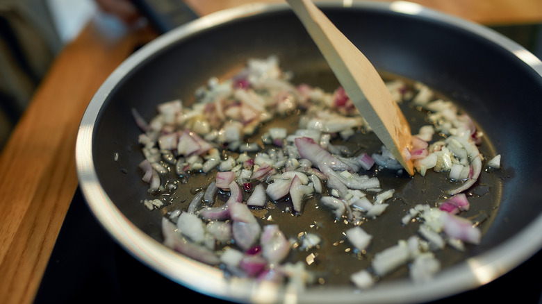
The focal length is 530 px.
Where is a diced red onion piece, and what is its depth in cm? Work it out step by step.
Pixel: (461, 228)
Opposite edges: (441, 218), (479, 239)
Apparent size = sqrt((479 - 441)^2 + (239 - 218)^2) = 43 px
Real size ≈ 2.3 cm
Depth = focal length * real size / apparent size = 530 * 2.3 / 43 = 28.3 cm
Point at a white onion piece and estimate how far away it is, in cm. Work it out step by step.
Pixel: (186, 245)
Opposite edges: (162, 229), (217, 264)
Apparent size = sqrt((217 - 162)^2 + (264 - 229)^2) = 65 px
Real size ≈ 3.4 cm
Depth = focal length * real size / apparent size = 530 * 3.4 / 65 = 27.7 cm
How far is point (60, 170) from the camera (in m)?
0.344
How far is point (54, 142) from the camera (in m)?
0.366
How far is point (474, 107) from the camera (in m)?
0.371
